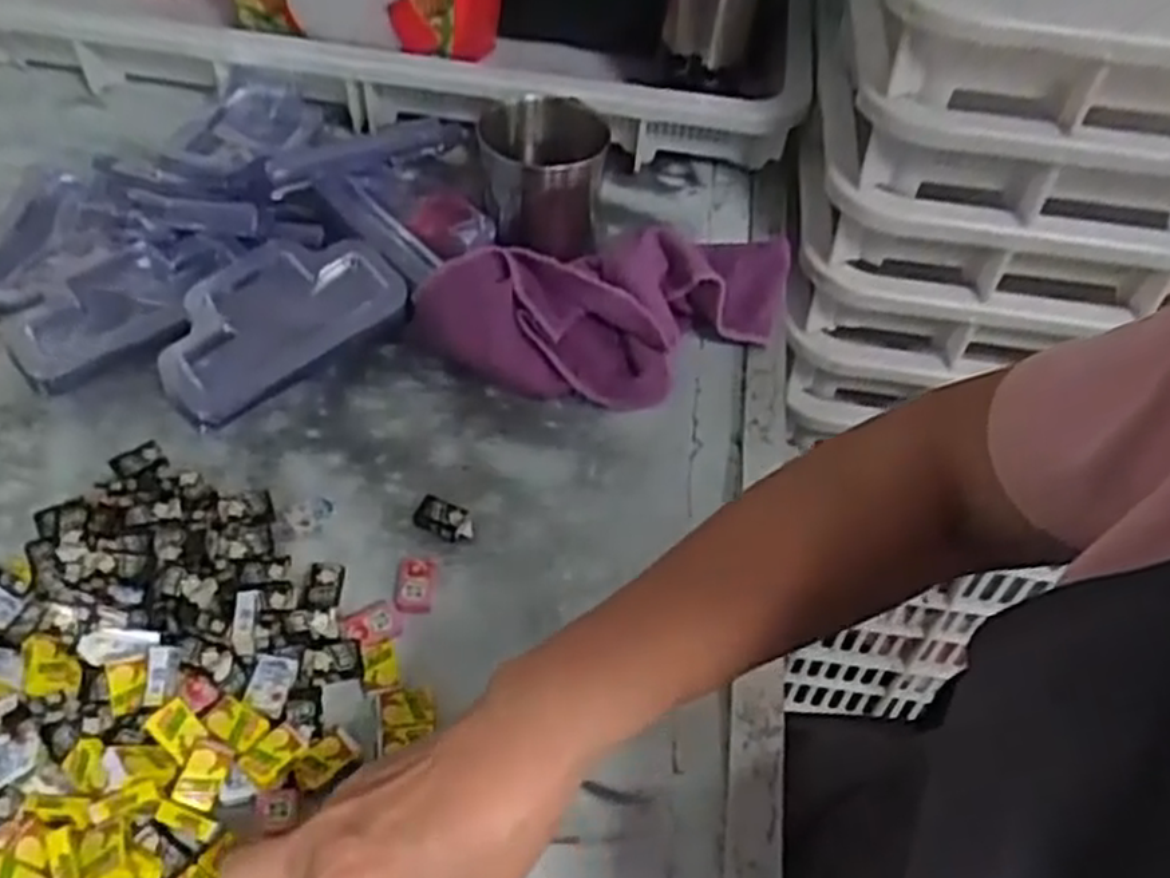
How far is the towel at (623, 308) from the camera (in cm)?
61.9
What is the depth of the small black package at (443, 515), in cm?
53.4
